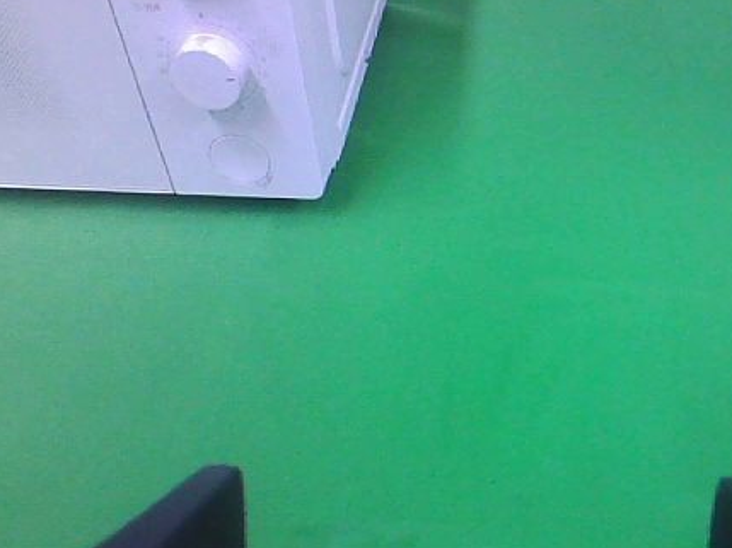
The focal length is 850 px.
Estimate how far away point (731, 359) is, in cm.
45.6
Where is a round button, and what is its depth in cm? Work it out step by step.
Pixel: (209, 70)
Opposite edges: (191, 101), (231, 41)
Size in the image = √((231 − 191)² + (101 − 41)²) = 72 px
Physical size ≈ 3.8 cm
Distance = focal length × physical size / size in the image = 850 × 3.8 / 72 = 44.9 cm
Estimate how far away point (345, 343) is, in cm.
46.4
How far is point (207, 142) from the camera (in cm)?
48.9
